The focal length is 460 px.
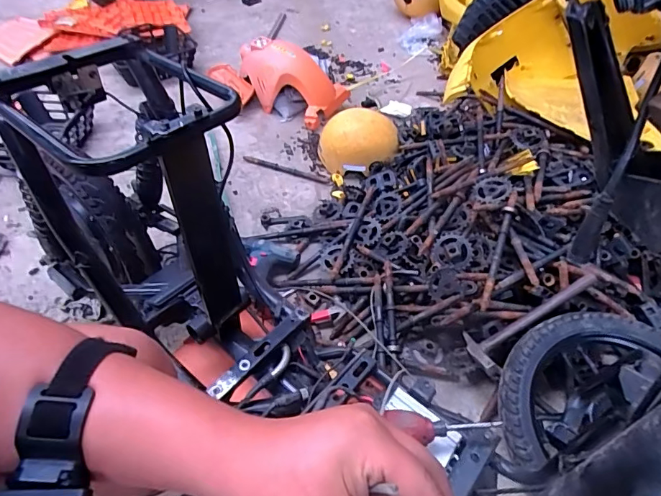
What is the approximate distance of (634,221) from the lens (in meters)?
0.210

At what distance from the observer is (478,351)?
898mm

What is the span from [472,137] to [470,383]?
2.133ft

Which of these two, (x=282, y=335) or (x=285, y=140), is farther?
(x=285, y=140)

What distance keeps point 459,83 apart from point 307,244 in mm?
536

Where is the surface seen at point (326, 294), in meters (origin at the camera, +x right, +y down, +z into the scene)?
(-0.008, 0.099, 1.028)

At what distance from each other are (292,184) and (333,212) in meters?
0.195

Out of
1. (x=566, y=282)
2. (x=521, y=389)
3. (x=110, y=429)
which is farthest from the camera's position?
(x=566, y=282)

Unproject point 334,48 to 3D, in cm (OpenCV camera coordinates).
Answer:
(1.7, -89.0, 196.1)

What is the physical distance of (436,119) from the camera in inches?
53.32

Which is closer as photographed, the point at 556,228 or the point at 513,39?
the point at 556,228

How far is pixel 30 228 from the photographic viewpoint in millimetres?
1162

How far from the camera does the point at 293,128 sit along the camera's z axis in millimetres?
1494

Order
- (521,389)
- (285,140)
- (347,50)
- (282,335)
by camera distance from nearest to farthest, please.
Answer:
(282,335)
(521,389)
(285,140)
(347,50)

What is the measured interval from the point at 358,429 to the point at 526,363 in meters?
0.679

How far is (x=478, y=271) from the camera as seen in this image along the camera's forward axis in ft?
3.216

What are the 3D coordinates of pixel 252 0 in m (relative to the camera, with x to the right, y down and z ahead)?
(-0.430, -1.377, 2.408)

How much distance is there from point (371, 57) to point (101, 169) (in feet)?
5.867

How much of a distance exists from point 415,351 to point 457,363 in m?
0.084

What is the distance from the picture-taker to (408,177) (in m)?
1.174

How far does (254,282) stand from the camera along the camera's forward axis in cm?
75.7

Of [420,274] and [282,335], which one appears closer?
[282,335]

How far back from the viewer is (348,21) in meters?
2.239
